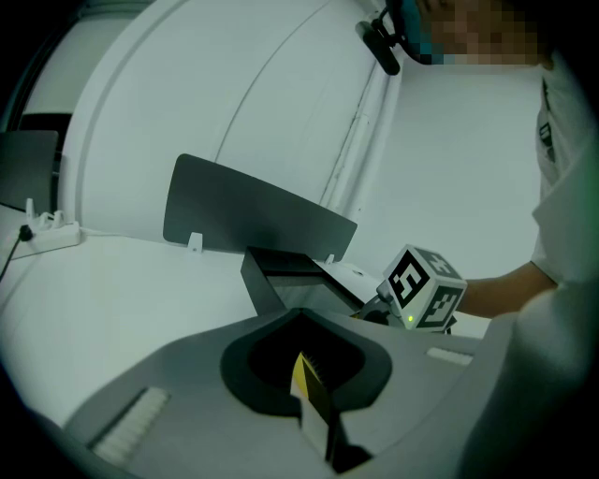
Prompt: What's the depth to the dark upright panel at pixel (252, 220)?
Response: 42.4 centimeters

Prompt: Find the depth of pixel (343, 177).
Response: 61.7 centimeters

